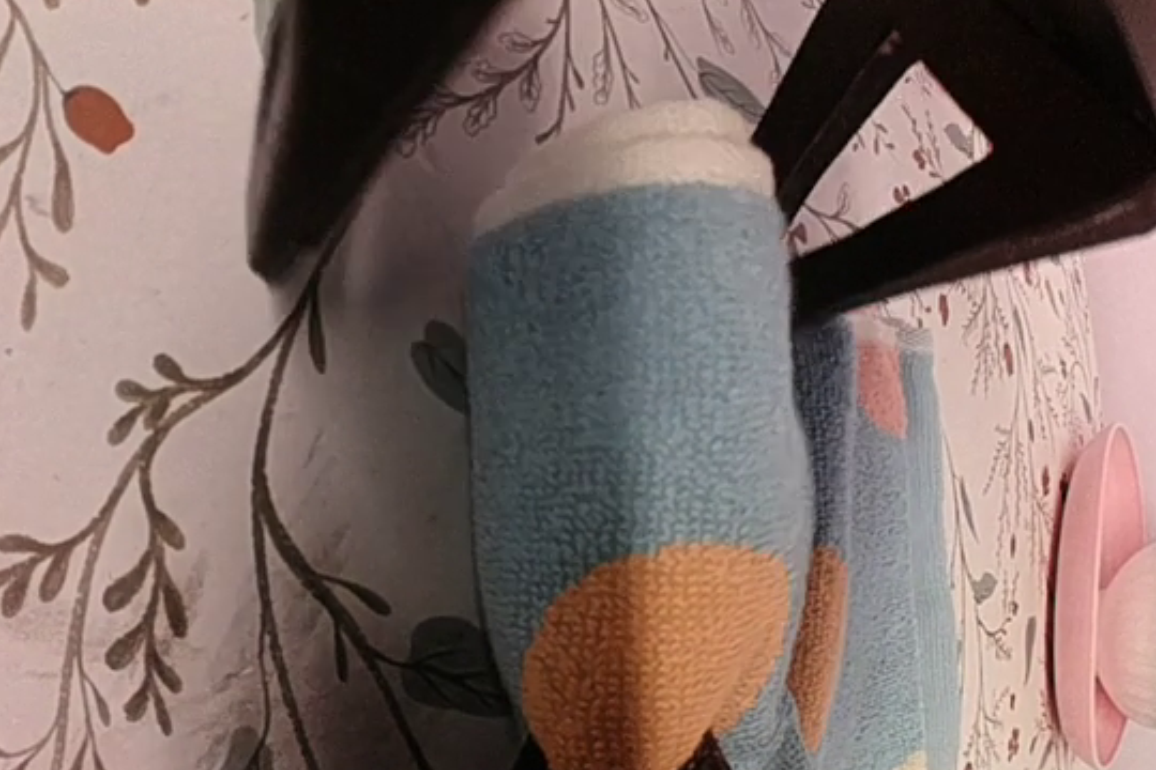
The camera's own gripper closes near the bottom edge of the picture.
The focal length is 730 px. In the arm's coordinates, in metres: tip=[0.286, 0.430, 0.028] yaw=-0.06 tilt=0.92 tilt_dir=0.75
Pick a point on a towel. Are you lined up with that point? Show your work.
Towel: pixel (705, 484)
Spot straight below the gripper: (533, 719)
Error right in the image ≈ -0.008 m, ignoring height (the point only appears right of the landing spot because of the viewpoint)
Error up in the image ≈ 0.038 m
Image right, in the arm's axes = (cos(yaw), sin(yaw)) = (cos(-0.06), sin(-0.06)) = (0.998, -0.060)
Image up, in the arm's axes = (-sin(yaw), cos(yaw)) = (0.060, 0.998)
Move = error right * image right + error up * image up = -0.008 * (0.998, -0.060) + 0.038 * (0.060, 0.998) = (-0.006, 0.038) m
Target = tip + move = (0.286, 0.430) + (-0.006, 0.038) = (0.280, 0.468) m
Length of the move = sqrt((-0.006)^2 + 0.038^2) = 0.038 m
Lined up (within 0.02 m)? 0.038 >= 0.02, so no
